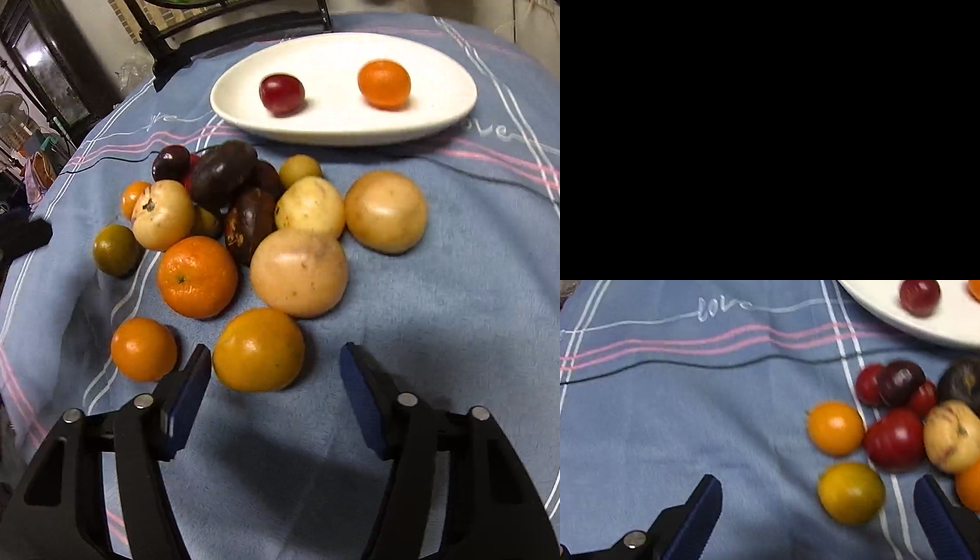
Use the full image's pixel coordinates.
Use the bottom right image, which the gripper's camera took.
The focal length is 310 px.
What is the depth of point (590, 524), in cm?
17.7
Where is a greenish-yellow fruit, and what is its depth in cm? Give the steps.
Pixel: (851, 493)
Edge pixels: (829, 515), (873, 470)
Span in the image = sqrt((873 - 829)^2 + (515 - 470)^2) = 63 px
True span: about 3.7 cm
Distance from the camera = focal length * true span / span in the image = 310 * 3.7 / 63 = 18.2 cm
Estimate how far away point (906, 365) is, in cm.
19.5
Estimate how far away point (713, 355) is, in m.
0.260
